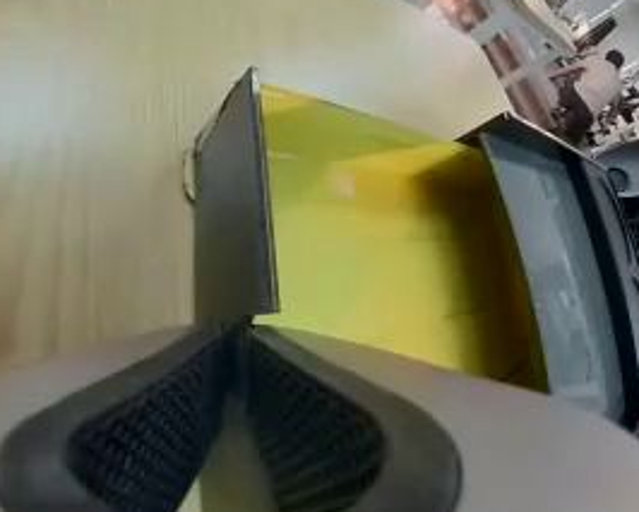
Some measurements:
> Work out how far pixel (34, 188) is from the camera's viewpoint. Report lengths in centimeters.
41.5
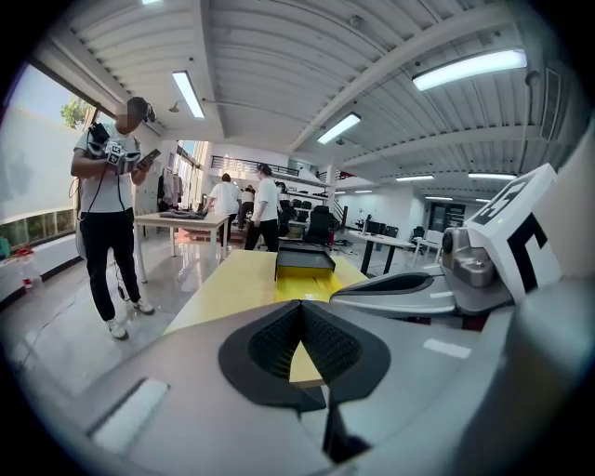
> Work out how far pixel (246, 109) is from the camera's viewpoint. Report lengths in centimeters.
517.5
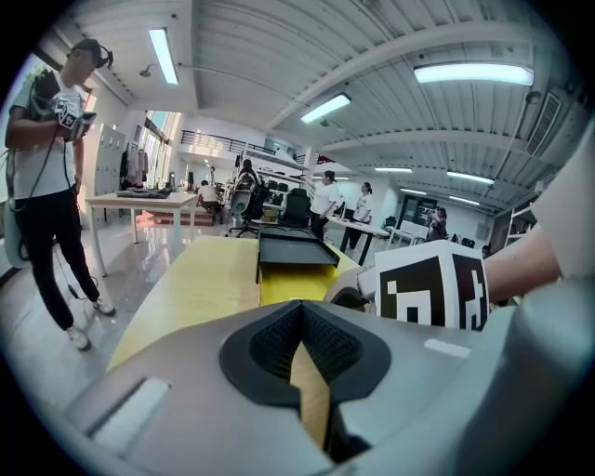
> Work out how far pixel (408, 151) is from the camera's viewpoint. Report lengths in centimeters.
734.0
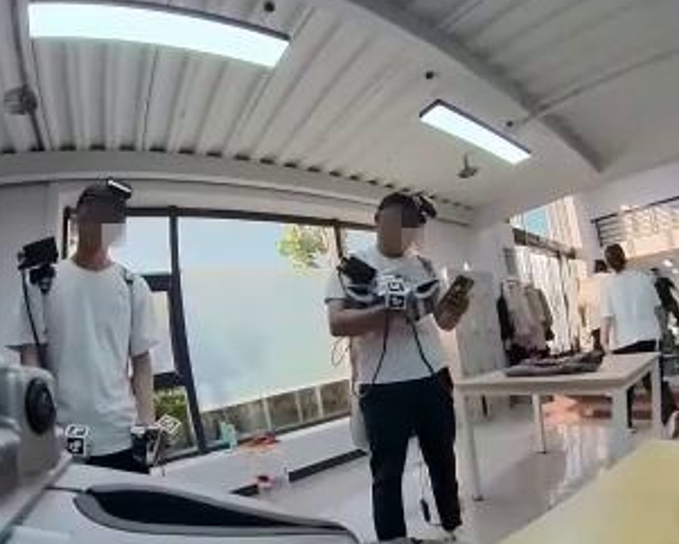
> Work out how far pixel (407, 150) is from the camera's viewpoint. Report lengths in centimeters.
813.0
